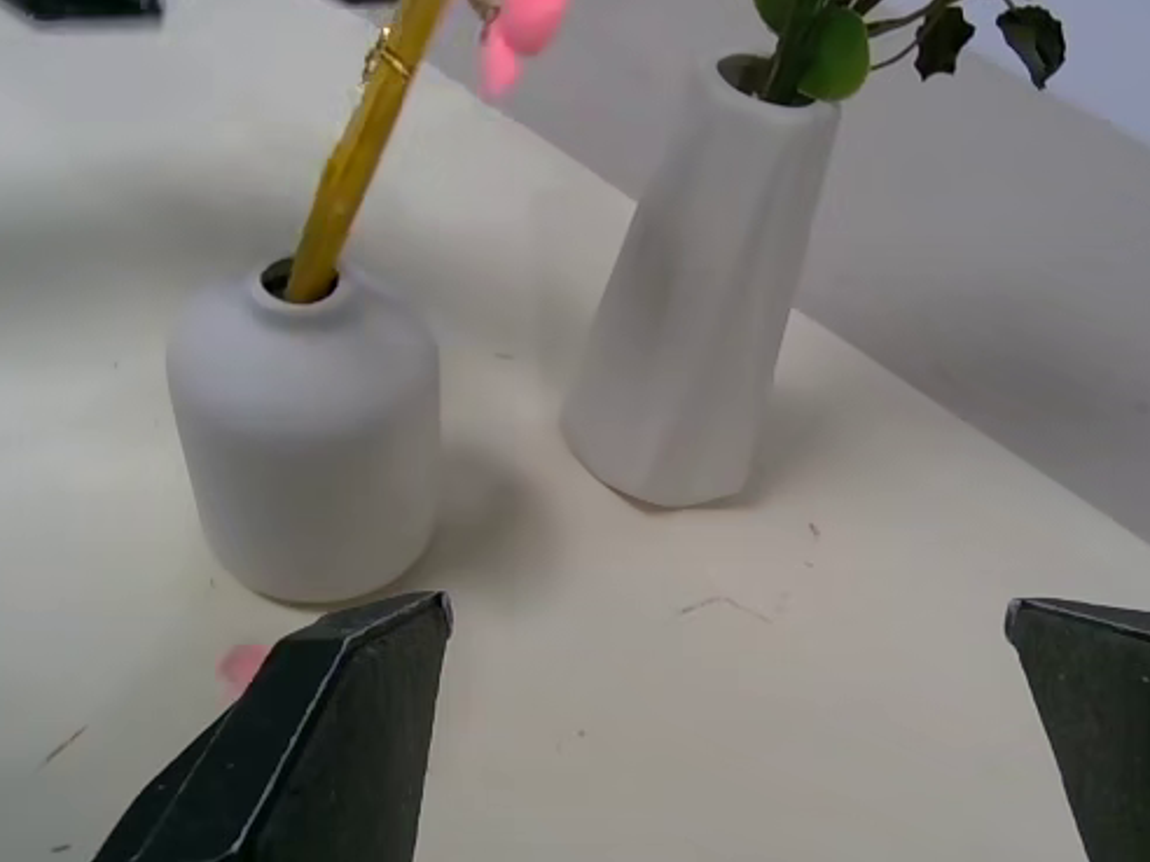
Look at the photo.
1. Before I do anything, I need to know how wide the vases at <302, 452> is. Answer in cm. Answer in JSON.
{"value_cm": 6.7}
